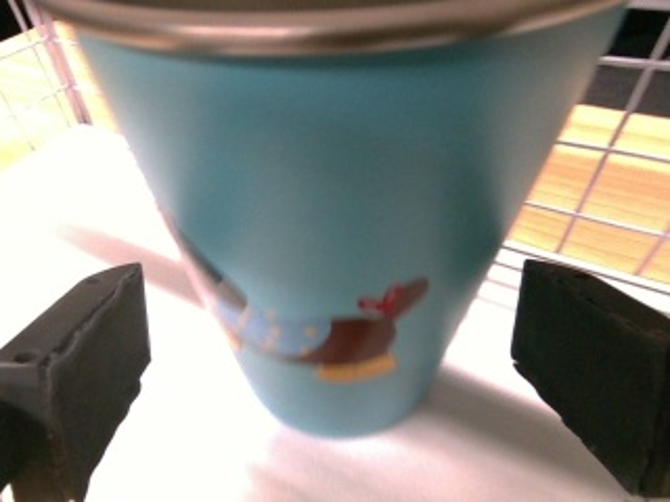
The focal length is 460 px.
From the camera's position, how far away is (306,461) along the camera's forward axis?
0.146 m

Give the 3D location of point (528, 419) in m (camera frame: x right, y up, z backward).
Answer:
(0.065, -0.057, -0.161)

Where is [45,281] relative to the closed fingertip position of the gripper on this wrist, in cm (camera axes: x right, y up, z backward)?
(-12.8, -0.7, -7.9)

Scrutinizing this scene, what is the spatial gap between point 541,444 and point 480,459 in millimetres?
21

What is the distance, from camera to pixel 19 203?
0.232 m

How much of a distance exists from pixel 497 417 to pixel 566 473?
2.4 centimetres

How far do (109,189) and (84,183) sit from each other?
0.018m

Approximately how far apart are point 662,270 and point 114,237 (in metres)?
0.256

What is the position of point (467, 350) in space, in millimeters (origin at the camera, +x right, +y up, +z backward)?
(50, -38, -179)

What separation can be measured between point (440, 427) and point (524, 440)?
27 mm

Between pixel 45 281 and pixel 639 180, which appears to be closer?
pixel 45 281

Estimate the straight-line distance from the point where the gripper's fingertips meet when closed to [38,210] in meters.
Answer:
0.196

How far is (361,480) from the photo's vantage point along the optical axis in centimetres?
14.4

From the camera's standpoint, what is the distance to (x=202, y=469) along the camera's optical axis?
0.456 ft

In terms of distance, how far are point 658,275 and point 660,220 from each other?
0.134ft

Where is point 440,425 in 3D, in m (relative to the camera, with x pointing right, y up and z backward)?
(0.035, -0.059, -0.158)

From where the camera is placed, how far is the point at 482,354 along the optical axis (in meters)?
0.177

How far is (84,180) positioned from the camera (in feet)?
0.805

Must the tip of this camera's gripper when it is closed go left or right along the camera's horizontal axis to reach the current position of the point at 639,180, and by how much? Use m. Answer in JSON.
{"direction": "right", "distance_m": 0.169}

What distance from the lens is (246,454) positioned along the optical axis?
14.4cm

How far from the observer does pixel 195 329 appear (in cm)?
17.7

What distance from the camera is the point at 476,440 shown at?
0.508 feet
